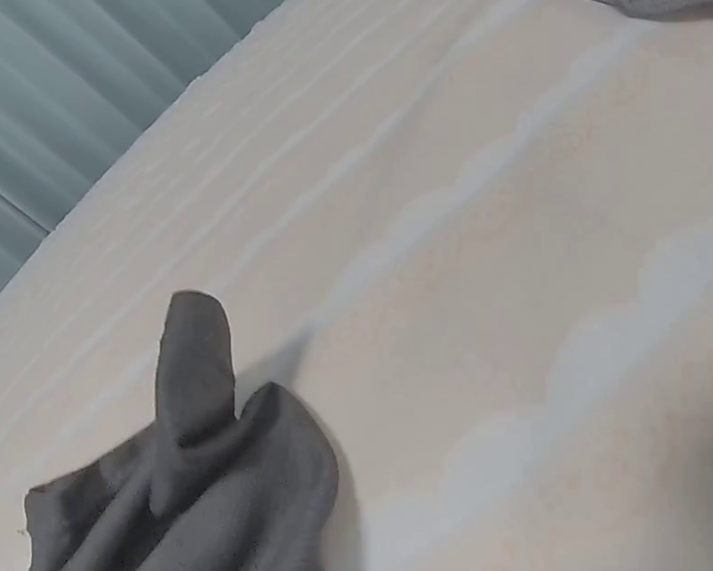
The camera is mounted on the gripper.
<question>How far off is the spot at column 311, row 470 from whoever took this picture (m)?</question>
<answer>0.099 m</answer>
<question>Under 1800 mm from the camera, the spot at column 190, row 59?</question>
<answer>yes</answer>
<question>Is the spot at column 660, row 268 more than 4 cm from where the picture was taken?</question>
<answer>yes</answer>
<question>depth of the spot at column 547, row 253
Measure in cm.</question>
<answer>11.7 cm</answer>
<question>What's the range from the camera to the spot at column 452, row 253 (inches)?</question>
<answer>5.3 in</answer>
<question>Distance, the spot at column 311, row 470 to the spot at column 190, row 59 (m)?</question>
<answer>1.304 m</answer>
